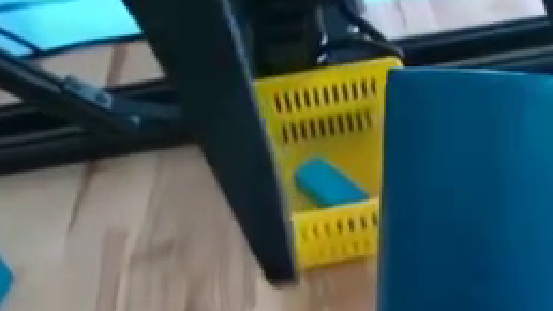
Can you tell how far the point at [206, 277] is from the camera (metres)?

0.456

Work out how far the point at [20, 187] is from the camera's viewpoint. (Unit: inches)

22.5

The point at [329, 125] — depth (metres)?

0.537

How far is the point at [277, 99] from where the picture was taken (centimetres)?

52.6

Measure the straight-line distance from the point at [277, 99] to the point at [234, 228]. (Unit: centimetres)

10.2

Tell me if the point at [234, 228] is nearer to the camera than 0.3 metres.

No

